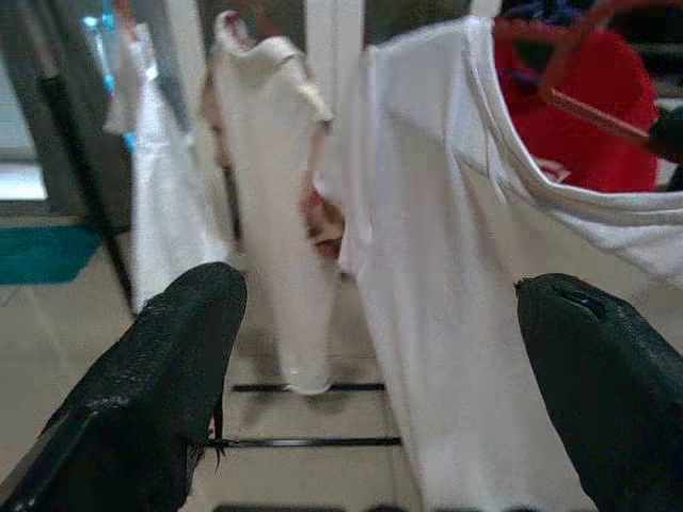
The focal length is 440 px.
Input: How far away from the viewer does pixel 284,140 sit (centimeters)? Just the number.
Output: 52.1
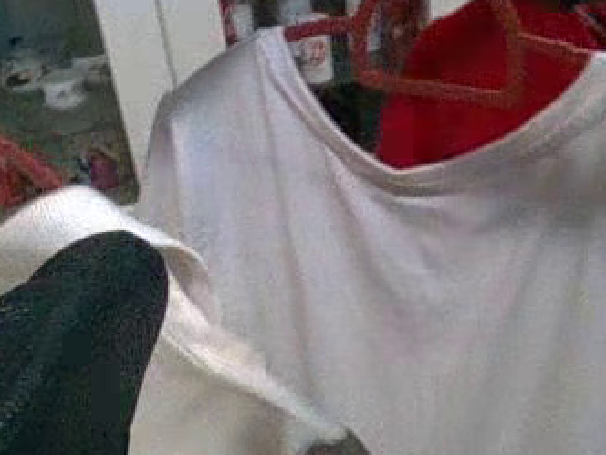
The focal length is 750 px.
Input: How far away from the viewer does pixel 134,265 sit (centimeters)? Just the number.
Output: 9.5
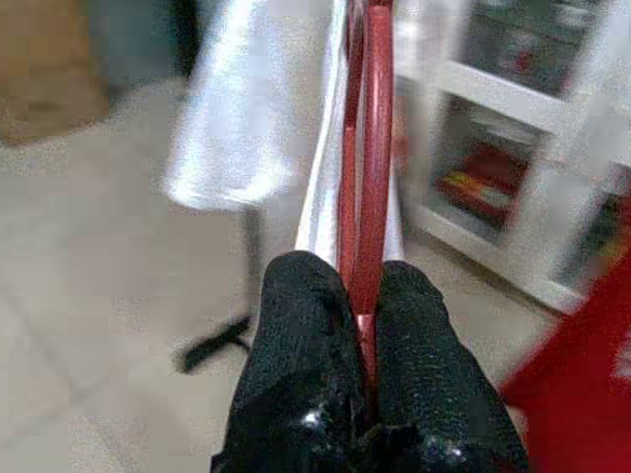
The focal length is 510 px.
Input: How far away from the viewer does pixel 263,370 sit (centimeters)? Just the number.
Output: 6.5
